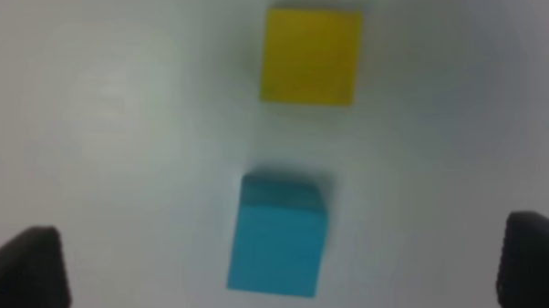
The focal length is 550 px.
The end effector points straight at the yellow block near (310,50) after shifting one inch to the right and zero inches up.
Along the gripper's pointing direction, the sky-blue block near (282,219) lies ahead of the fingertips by four inches.
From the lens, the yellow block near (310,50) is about nine inches away.
